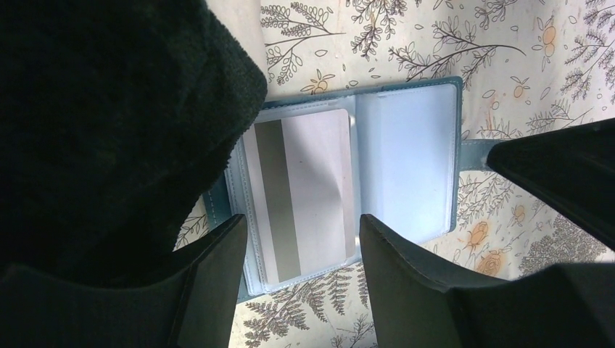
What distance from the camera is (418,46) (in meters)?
0.174

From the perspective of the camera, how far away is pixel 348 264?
19.2 cm

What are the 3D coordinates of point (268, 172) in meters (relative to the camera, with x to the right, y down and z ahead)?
(-0.019, -0.002, 0.148)

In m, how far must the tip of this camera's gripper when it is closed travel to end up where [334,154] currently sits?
0.035

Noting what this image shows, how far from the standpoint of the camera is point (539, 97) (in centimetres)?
22.4

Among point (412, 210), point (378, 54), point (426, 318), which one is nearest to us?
point (426, 318)

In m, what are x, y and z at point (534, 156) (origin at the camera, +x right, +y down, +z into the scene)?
(0.105, -0.009, 0.143)

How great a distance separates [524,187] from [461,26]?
0.100 m

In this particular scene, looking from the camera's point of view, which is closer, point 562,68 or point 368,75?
point 368,75

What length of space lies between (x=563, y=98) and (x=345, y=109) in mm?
194

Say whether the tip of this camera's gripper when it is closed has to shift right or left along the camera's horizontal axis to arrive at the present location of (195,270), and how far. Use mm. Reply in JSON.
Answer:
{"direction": "left", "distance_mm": 27}

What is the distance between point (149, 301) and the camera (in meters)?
0.057

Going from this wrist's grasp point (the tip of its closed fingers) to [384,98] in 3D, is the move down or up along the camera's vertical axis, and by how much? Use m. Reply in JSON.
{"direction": "up", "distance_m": 0.059}

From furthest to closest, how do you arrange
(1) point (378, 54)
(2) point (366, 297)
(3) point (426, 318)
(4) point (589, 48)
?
1. (4) point (589, 48)
2. (2) point (366, 297)
3. (1) point (378, 54)
4. (3) point (426, 318)

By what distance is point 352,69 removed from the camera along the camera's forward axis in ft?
0.532

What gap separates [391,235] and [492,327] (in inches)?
2.41

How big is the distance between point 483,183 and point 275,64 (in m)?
0.172

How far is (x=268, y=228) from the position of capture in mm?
156

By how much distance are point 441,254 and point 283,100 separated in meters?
0.163

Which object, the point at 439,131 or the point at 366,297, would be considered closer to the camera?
the point at 439,131

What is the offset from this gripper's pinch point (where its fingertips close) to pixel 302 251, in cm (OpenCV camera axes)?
(-0.2, 2.1, 1.8)

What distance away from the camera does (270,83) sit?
5.83 inches

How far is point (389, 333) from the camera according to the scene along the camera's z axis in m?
0.098

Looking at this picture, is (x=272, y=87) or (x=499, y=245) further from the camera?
(x=499, y=245)

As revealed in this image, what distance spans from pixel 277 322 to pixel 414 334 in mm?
130

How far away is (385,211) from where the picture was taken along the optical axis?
181 mm

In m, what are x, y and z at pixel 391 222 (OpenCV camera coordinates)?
(0.049, 0.027, 0.185)
